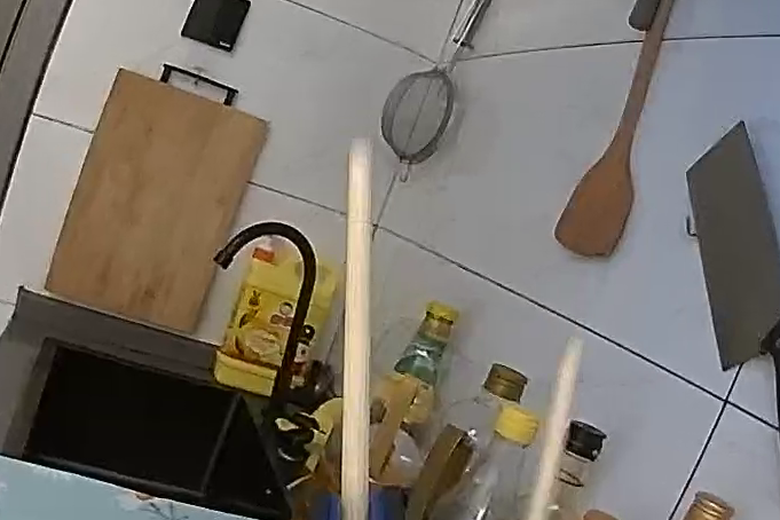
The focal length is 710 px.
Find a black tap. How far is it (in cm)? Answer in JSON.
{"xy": [255, 231], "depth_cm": 94.4}
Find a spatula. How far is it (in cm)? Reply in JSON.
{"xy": [593, 221], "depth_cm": 64.8}
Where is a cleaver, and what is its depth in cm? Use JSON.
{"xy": [740, 252], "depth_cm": 47.0}
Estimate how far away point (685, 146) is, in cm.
56.6
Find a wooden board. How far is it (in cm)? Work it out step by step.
Position in the image: (167, 168)
Endpoints: (122, 313), (195, 95)
Size in pixels = sqrt((195 - 122)^2 + (313 - 95)^2) = 230 px
Physical size ≈ 36.3 cm
Distance from the camera = focal length * physical size / size in pixels = 710 * 36.3 / 230 = 112.1 cm
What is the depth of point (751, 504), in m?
0.419
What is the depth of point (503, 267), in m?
0.796
